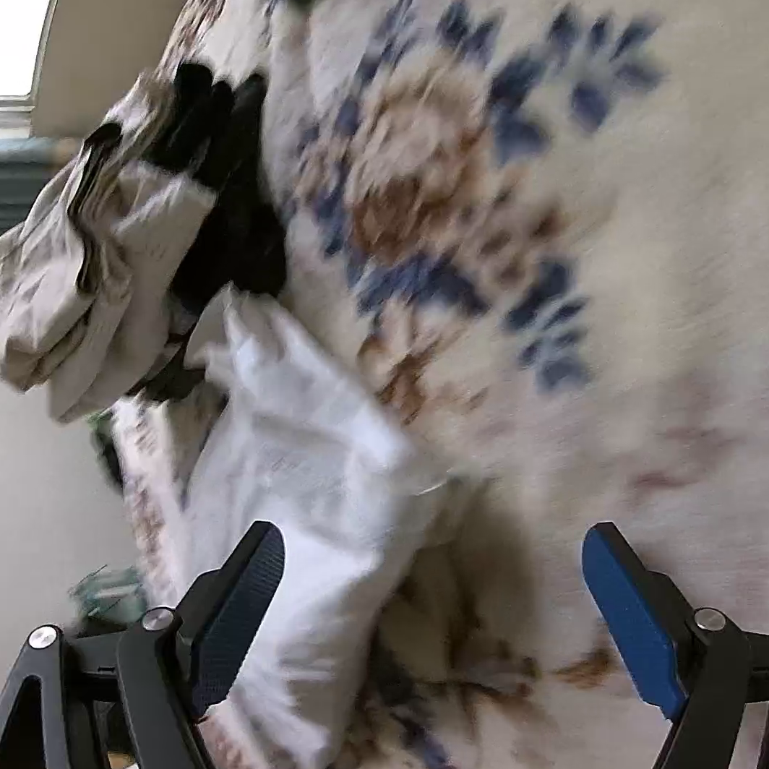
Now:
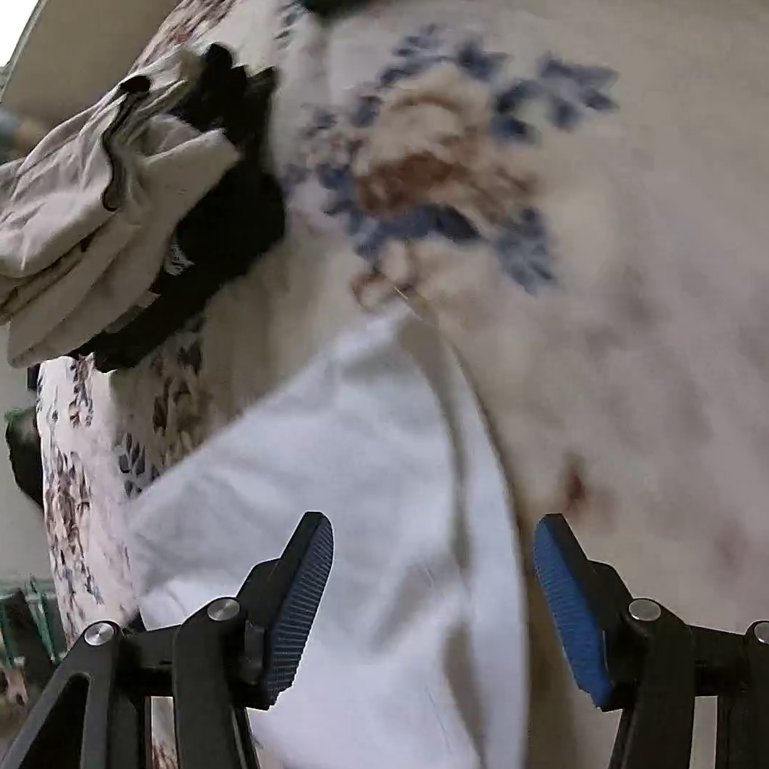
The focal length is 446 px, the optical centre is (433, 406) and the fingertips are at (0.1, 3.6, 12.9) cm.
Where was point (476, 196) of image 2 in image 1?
[479, 239]
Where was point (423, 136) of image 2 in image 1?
[410, 149]
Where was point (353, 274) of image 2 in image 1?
[353, 338]
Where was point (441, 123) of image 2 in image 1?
[429, 130]
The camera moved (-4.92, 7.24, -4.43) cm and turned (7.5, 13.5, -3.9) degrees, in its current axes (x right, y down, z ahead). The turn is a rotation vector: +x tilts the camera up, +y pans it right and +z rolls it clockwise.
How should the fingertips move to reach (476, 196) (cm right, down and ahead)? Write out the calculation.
Same point in image 1: (479, 239)
Lens distortion: too large to triangulate
Depth ≈ 24.0 cm
Right of the camera ≈ 2.5 cm
Down from the camera ≈ -12.4 cm
Offset = (right, down, depth) - fingertips = (2.5, -12.4, 24.0) - (0.1, 3.6, 12.9) = (2.4, -16.0, 11.1) cm
Between the fingers? no
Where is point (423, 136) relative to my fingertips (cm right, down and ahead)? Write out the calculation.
Same point in image 1: (410, 149)
Lens distortion: large, but it mostly cancels out here
Corrected for the turn = (410, 149) rotated by (-7.5, -13.5, 3.9) degrees = (322, 210)
Shift in x = 322 - 423 = -101 px
Pixels from centre = 322 - 433 = -111 px
Depth = (focal length * move right - pixels from centre * move ahead) / shift = (446 * (-4.92) - (-111) * (-4.43)) / (-101) = (-2194.32 - 491.73) / (-101) = -2686.05 / (-101) = 26.6 cm
Right of the camera ≈ -0.7 cm
Down from the camera ≈ -18.7 cm
Offset = (right, down, depth) - fingertips = (-0.7, -18.7, 26.6) - (0.1, 3.6, 12.9) = (-0.8, -22.3, 13.7) cm
Between the fingers? no
